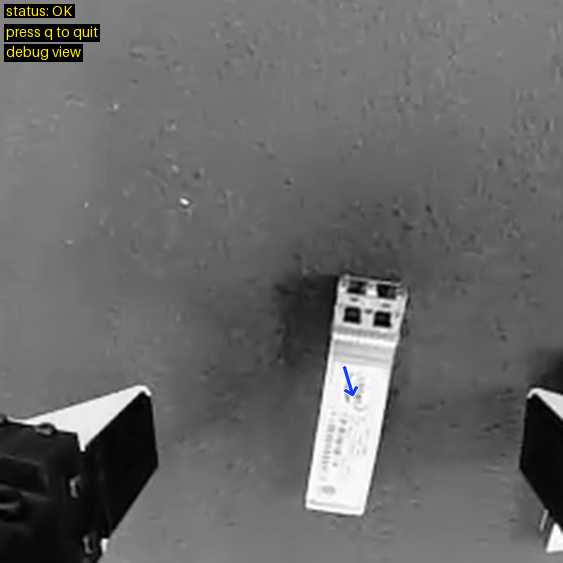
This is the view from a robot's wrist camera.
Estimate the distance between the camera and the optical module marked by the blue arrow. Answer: The optical module marked by the blue arrow sits about 10.5 centimetres away.
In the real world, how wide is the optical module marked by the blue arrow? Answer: I'd estimate 1.4 centimetres.
